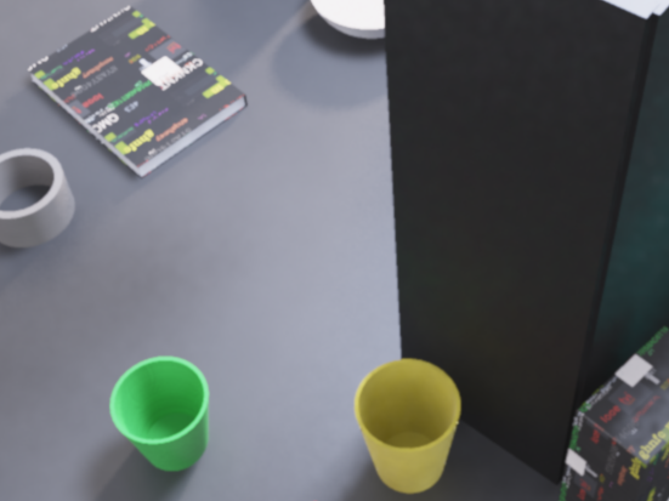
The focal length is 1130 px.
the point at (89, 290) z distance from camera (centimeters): 110.1
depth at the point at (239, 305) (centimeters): 107.7
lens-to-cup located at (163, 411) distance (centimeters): 100.0
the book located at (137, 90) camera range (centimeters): 124.0
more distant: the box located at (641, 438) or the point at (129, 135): point at (129, 135)
